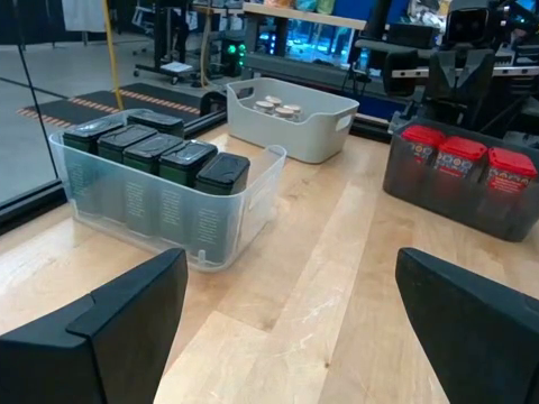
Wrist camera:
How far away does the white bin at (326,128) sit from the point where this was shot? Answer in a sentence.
The camera is separated from the white bin at (326,128) by 52.8 cm.
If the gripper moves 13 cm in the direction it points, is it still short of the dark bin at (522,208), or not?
yes
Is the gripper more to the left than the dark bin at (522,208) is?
yes
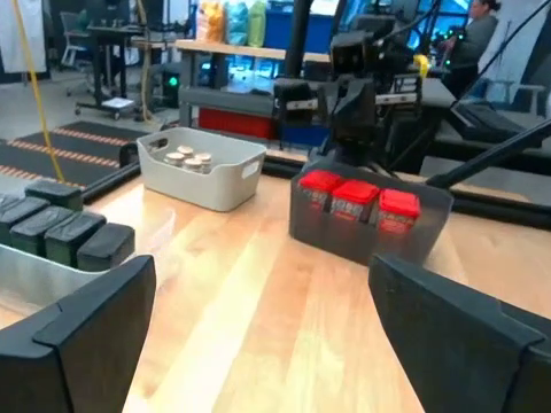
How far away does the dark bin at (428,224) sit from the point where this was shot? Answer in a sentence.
The camera is separated from the dark bin at (428,224) by 44.9 cm.
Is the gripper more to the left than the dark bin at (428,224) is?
yes
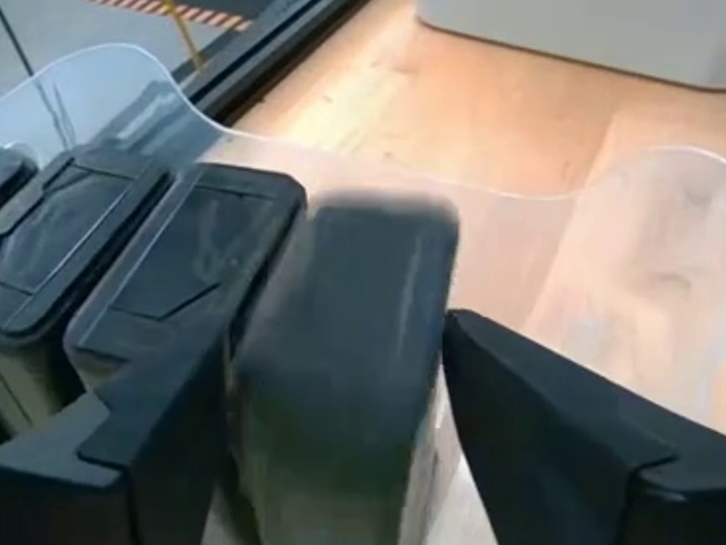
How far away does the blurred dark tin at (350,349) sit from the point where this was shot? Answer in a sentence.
The camera is separated from the blurred dark tin at (350,349) by 9.9 cm.
